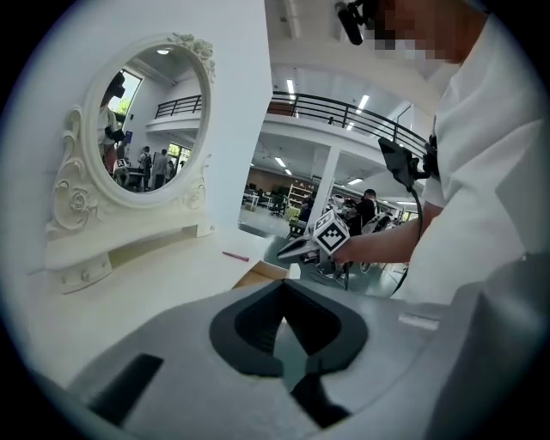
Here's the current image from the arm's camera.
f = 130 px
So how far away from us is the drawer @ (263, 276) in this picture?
It's about 0.665 meters away.
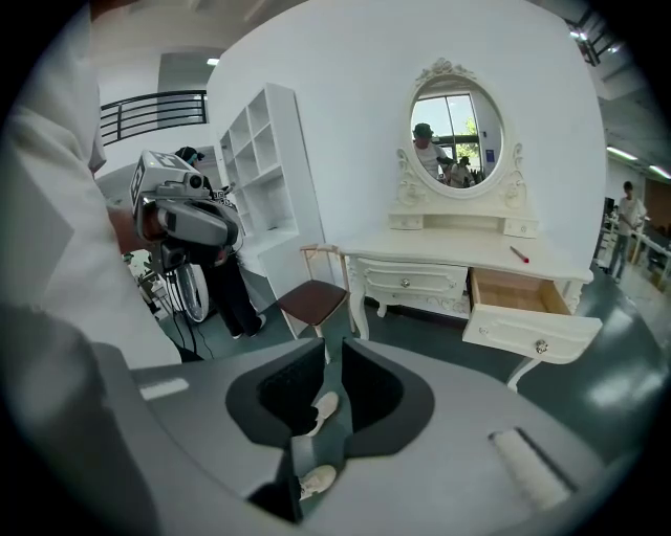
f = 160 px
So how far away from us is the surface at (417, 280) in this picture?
It's about 0.545 meters away.
